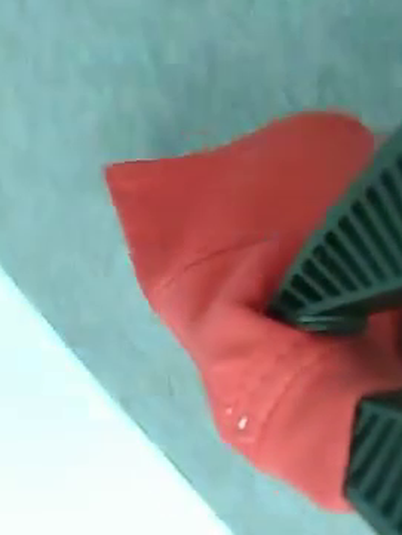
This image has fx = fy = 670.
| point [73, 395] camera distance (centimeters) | 51.6 |
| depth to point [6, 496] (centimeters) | 44.0 |
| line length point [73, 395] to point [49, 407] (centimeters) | 2.4 |
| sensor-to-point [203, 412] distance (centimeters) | 47.8 |
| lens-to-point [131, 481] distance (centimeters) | 49.9 |
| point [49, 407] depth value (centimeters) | 49.9 |
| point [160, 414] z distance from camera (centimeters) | 49.9 |
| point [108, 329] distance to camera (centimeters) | 49.5 |
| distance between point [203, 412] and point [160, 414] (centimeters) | 3.9 |
